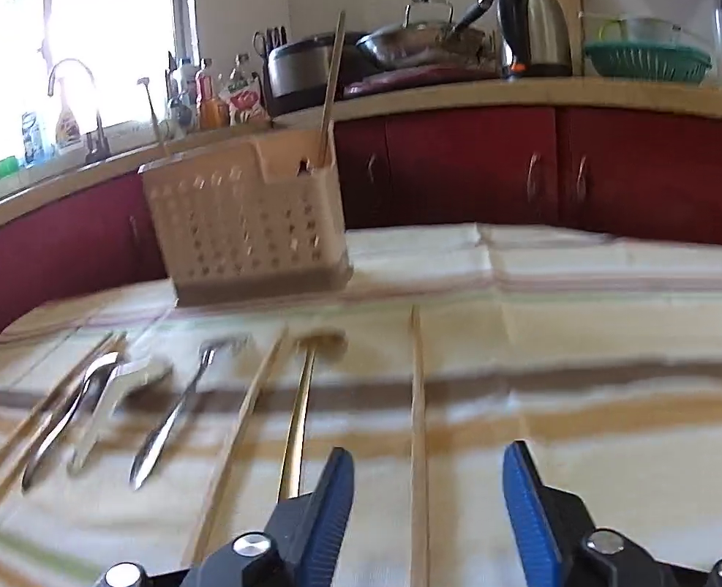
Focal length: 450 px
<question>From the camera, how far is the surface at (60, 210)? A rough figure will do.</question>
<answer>About 0.74 m from the camera.</answer>
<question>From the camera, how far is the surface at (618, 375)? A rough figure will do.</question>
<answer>About 0.22 m from the camera.</answer>
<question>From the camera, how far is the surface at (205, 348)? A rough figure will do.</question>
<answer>About 0.33 m from the camera.</answer>
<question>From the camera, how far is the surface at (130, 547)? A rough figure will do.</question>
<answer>About 0.16 m from the camera.</answer>
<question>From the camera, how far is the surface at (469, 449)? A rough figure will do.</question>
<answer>About 0.19 m from the camera.</answer>
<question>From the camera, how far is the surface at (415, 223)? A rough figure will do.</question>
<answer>About 0.90 m from the camera.</answer>
